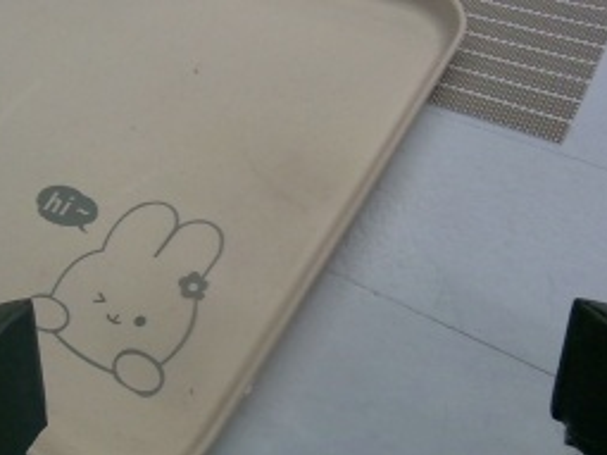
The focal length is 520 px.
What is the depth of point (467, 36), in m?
0.245
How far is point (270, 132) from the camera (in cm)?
22.9
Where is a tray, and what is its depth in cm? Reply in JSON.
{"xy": [108, 160], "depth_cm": 23.4}
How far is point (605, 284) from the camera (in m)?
0.181
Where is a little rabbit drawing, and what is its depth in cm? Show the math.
Position in the image: (117, 308)
Endpoints: (87, 360), (171, 208)
Apparent size = √((171 - 87)² + (360 - 208)²) = 174 px
Real size ≈ 7.0 cm
Distance from the camera = focal length · real size / apparent size = 520 · 7.0 / 174 = 20.9 cm
